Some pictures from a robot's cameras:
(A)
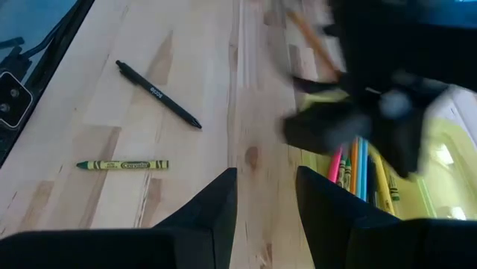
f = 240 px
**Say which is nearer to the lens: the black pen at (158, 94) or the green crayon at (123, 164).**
That would be the green crayon.

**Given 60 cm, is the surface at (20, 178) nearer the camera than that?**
yes

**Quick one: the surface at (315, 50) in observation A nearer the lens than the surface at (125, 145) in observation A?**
no

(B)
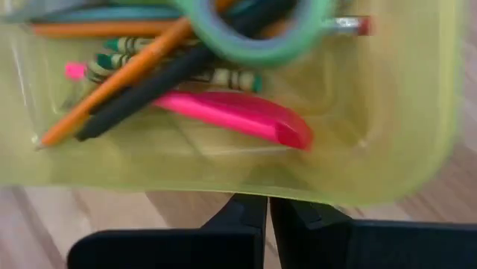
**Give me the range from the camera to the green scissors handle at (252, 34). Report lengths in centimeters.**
I'd say 9.5 cm.

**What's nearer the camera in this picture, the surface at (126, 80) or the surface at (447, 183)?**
I'd say the surface at (447, 183).

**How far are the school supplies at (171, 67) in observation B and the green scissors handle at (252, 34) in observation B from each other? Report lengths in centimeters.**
3.7 cm

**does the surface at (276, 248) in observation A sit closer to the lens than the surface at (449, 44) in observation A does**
no

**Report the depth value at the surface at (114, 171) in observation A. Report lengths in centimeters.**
About 25.5 cm from the camera.

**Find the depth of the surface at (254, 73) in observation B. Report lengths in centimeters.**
It's about 10.6 cm away.

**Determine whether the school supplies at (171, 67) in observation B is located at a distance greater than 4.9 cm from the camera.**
yes

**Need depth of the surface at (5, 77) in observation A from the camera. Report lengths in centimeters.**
22.8 cm from the camera.

